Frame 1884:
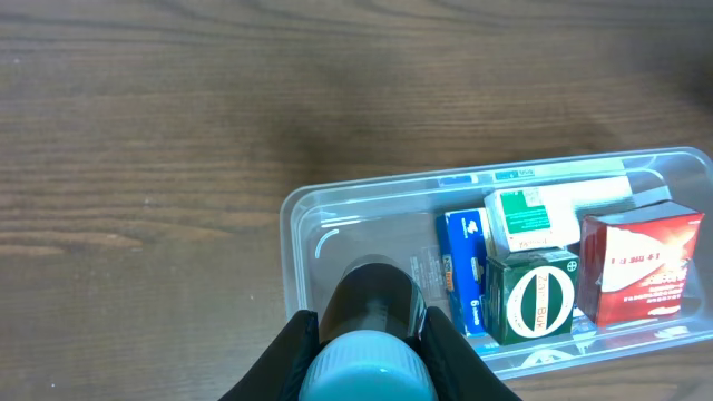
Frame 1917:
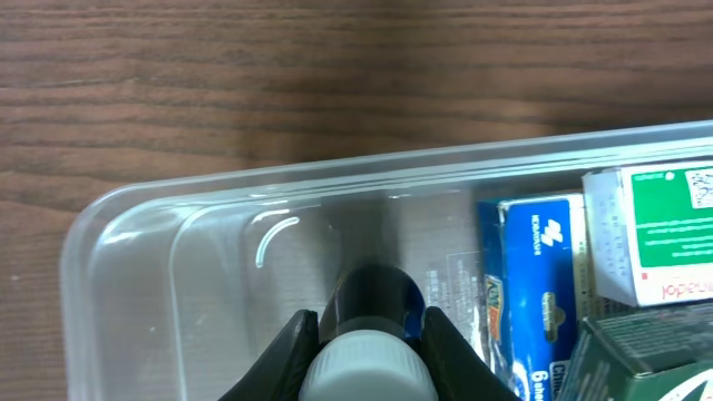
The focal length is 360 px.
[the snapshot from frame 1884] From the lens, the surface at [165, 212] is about 31.1 centimeters away.
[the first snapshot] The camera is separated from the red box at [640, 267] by 25.7 centimeters.
